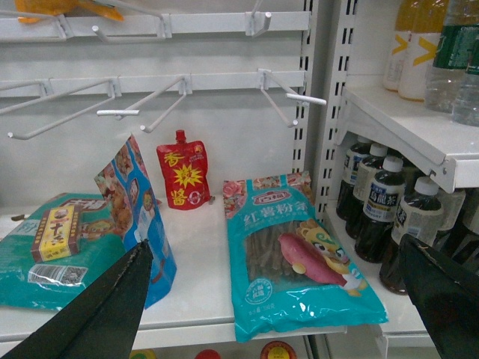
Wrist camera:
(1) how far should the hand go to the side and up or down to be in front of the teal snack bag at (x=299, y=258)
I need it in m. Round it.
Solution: right by 0.07 metres, down by 0.26 metres
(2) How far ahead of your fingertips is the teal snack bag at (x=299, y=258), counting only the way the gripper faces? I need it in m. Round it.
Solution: 0.26 metres
